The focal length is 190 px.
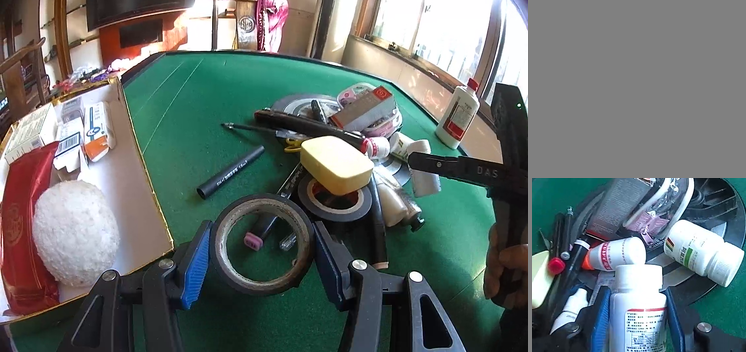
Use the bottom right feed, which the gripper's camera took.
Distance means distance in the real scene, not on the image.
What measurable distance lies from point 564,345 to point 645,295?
50 millimetres

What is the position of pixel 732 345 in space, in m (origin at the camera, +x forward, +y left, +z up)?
(0.073, -0.041, -0.037)

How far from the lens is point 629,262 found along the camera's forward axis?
15.8cm

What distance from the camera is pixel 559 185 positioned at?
1.171ft

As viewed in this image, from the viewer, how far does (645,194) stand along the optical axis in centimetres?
13.9

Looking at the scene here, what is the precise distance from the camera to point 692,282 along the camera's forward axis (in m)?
0.15

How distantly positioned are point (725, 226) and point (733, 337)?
12.4 cm

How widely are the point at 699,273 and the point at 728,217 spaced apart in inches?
2.88

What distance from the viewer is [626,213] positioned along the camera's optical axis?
0.16 m

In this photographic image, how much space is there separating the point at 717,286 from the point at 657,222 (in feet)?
0.23

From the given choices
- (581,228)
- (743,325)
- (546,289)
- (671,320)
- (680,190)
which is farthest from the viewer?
(581,228)

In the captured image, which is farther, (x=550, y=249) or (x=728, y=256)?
(x=550, y=249)

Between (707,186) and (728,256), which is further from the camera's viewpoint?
(707,186)

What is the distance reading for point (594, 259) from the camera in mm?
171

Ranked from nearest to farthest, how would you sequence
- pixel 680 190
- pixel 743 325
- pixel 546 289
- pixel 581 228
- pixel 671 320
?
pixel 671 320 < pixel 743 325 < pixel 680 190 < pixel 546 289 < pixel 581 228

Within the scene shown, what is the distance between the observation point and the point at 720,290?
141 millimetres

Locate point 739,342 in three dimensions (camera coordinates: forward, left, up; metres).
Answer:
(0.074, -0.045, -0.037)

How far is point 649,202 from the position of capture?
0.14 meters

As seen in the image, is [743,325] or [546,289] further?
[546,289]

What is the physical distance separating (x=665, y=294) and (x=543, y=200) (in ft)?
1.14

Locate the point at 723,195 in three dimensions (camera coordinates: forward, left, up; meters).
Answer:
(0.160, -0.082, 0.064)

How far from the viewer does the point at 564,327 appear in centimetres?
8.1

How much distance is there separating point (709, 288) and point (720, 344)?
0.08 meters
